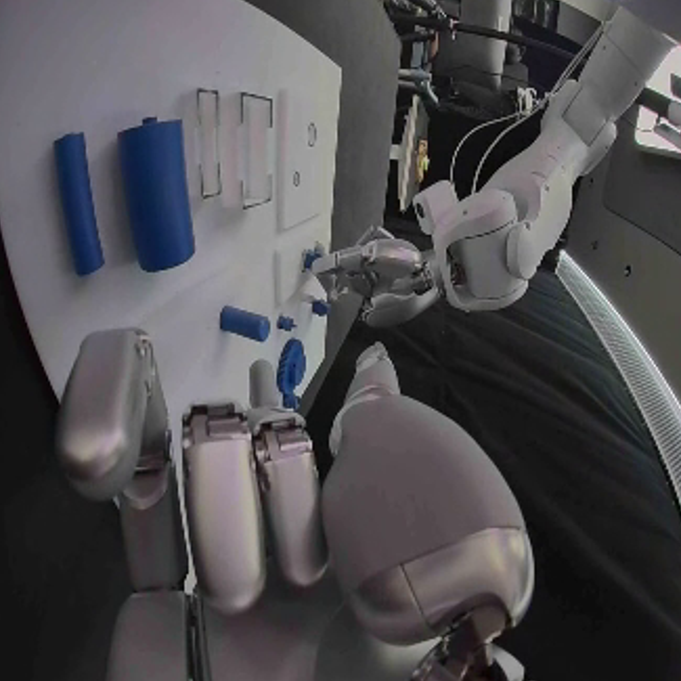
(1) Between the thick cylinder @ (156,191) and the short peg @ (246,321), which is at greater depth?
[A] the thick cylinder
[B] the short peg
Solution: [B] the short peg
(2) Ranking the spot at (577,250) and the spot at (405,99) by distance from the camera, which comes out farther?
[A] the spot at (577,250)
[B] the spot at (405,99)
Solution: [A] the spot at (577,250)
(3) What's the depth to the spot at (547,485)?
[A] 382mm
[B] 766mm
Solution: [B] 766mm
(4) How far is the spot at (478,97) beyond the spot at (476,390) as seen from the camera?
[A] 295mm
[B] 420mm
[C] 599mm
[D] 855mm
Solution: [D] 855mm
